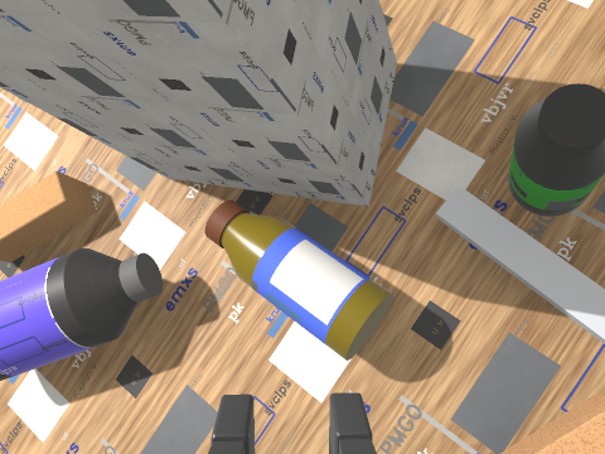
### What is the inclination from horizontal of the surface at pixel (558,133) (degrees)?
0 degrees.

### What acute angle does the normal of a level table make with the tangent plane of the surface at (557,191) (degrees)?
1 degree.

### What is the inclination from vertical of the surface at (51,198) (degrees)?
89 degrees.

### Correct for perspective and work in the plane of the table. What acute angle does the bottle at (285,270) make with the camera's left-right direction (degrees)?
36 degrees.

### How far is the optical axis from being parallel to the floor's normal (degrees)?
21 degrees.

